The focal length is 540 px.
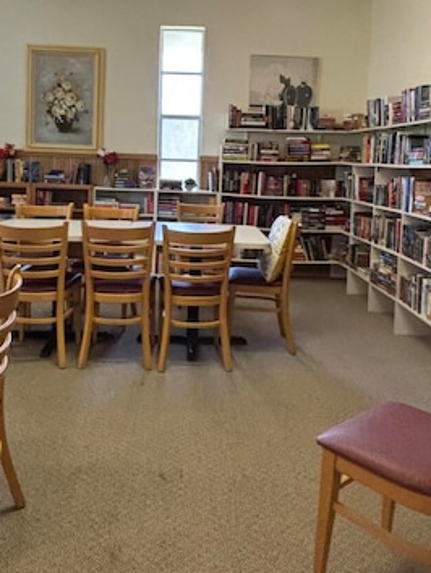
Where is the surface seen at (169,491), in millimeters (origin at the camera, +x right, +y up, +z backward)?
(-182, -736, -2209)

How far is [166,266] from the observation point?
3.20m

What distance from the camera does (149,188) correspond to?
5488 millimetres

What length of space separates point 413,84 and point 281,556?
385cm

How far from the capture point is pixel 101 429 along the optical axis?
262 centimetres

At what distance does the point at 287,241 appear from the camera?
132 inches

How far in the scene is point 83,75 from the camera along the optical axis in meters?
5.28

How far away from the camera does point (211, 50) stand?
17.3ft

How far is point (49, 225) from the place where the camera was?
3.13m

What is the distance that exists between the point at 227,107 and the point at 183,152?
67cm

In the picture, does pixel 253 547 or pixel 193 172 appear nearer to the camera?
pixel 253 547

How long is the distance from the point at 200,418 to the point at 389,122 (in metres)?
3.06

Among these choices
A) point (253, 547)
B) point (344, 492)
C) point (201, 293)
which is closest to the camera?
point (253, 547)

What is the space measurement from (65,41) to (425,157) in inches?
146

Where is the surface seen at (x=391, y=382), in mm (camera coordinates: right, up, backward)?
(1005, -504, -3309)

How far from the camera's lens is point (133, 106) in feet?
17.7

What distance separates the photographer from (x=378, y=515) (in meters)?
2.18

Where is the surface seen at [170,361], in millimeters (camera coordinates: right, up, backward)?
(-284, -415, -3453)

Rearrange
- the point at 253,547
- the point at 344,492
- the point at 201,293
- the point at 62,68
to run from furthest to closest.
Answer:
1. the point at 62,68
2. the point at 201,293
3. the point at 344,492
4. the point at 253,547

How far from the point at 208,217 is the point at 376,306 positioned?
1708 mm

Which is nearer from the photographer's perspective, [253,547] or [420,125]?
[253,547]

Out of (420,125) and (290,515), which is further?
(420,125)

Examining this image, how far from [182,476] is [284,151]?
383 centimetres
